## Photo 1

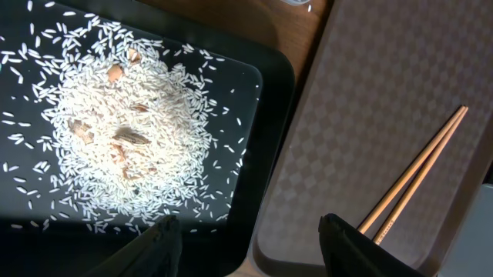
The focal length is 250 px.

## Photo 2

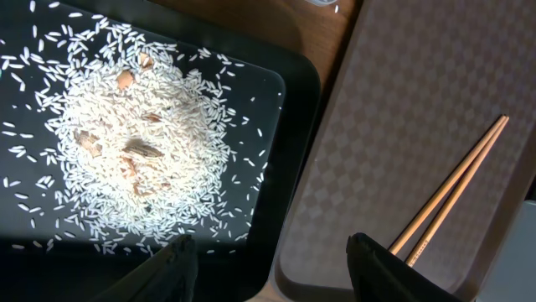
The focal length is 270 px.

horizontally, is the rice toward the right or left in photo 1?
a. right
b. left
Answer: b
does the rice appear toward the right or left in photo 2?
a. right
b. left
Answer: b
